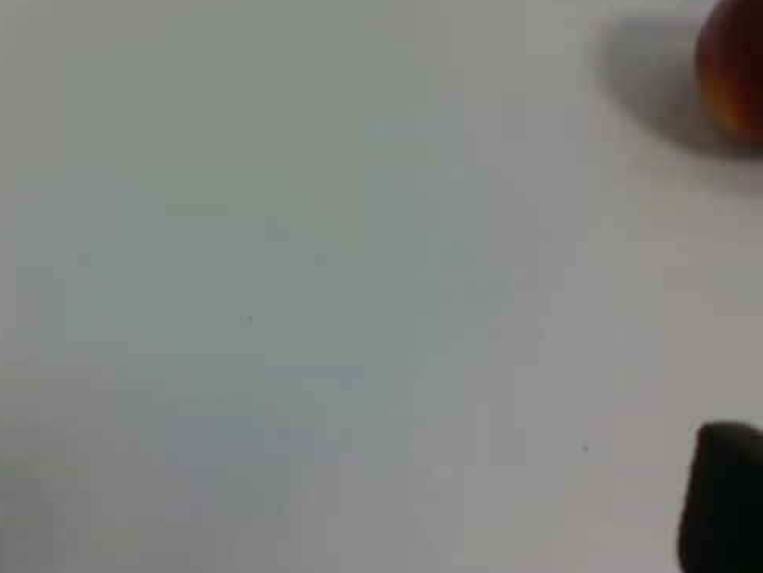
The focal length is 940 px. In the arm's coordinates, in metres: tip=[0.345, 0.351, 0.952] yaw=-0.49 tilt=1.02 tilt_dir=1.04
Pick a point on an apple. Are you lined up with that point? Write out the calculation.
Apple: pixel (735, 55)
Going straight down, the gripper lands: below the picture
Gap right in the picture ≈ 0.198 m
Gap up in the picture ≈ 0.243 m
Picture right, in the arm's axes = (cos(yaw), sin(yaw)) = (cos(-0.49), sin(-0.49)) = (0.882, -0.471)
Picture up, in the arm's axes = (-sin(yaw), cos(yaw)) = (0.471, 0.882)
Move = gap right * picture right + gap up * picture up = 0.198 * (0.882, -0.471) + 0.243 * (0.471, 0.882) = (0.289, 0.121) m
New position = tip + move = (0.345, 0.351) + (0.289, 0.121) = (0.634, 0.472) m
Length of the move = sqrt(0.289^2 + 0.121^2) = 0.313 m
Lined up (within 0.02 m)? 0.313 >= 0.02, so no
